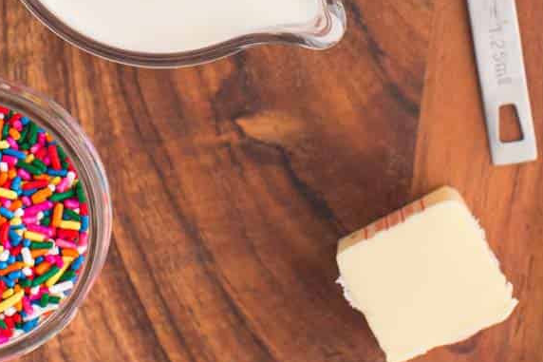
As the crow flies, the wooden serving board at (x=256, y=118) to the pat of butter at (x=424, y=276) is 5.7 cm.
By my estimate, the point at (x=381, y=328) is 56.0 cm from the camera.
In this image, the depth of the pat of butter is roughly 55.7 cm.
The point at (x=348, y=62) lies at roughly 57.3 cm from the camera.
The point at (x=348, y=62) and the point at (x=373, y=162) sit about 2.6 cm from each other.
Along the camera's viewing axis, the wooden serving board is 57.3 cm out.
By my estimate, the point at (x=373, y=162) is 57.4 cm from the camera.
By my estimate, the point at (x=107, y=200) is 56.4 cm from the camera.
